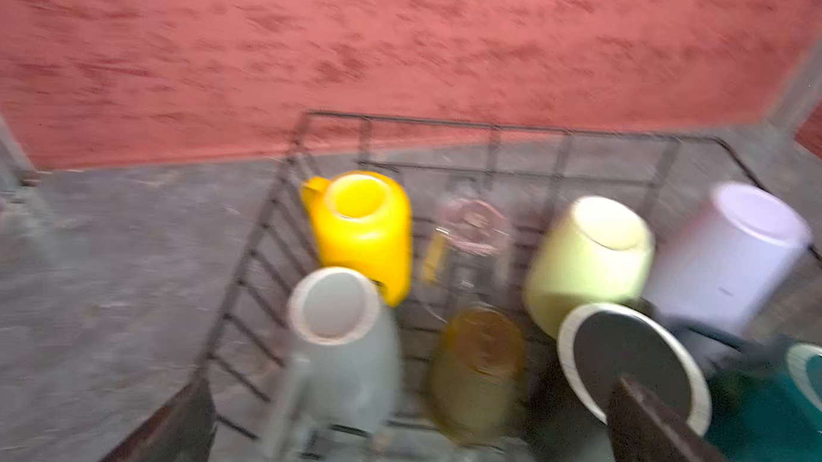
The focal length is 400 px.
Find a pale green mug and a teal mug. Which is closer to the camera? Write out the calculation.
Pale green mug: pixel (597, 251), depth: about 29.4 cm
Teal mug: pixel (806, 423), depth: about 21.1 cm
Depths: 21.1 < 29.4
Closer to the camera: teal mug
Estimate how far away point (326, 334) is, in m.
0.24
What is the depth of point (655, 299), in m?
0.33
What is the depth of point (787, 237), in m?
0.28
